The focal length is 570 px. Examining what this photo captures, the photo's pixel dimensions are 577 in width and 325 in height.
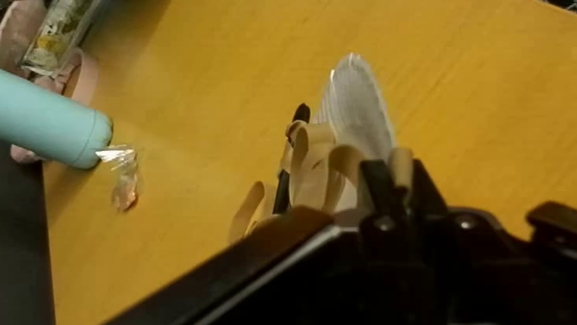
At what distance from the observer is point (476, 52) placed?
0.300m

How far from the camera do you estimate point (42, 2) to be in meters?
0.978

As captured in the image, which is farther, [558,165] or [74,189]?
[74,189]

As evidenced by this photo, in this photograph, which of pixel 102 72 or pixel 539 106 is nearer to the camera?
pixel 539 106

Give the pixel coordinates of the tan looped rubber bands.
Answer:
[314, 180]

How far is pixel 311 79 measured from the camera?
408mm

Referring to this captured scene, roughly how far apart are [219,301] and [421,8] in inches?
11.32

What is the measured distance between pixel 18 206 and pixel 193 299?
0.728 metres

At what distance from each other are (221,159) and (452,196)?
226mm

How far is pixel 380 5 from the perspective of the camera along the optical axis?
377 millimetres

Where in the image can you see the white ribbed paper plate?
[358,106]

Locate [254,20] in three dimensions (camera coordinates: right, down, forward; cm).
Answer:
(-3.0, -12.6, 50.4)

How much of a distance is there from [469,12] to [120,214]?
1.276 ft

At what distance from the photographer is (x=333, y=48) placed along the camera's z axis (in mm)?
401

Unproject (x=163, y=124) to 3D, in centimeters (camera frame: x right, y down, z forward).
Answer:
(-12.4, -3.8, 57.1)

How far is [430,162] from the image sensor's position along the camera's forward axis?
0.976 feet

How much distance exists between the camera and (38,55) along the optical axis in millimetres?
908

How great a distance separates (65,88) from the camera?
863 millimetres
